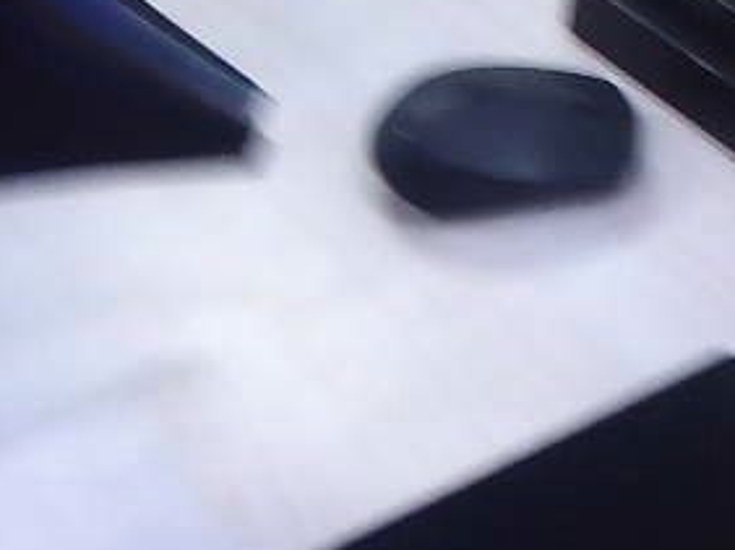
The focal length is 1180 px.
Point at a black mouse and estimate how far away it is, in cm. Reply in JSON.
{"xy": [478, 139], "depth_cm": 40.8}
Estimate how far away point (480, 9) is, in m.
0.501
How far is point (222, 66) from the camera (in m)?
0.324
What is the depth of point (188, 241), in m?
0.425
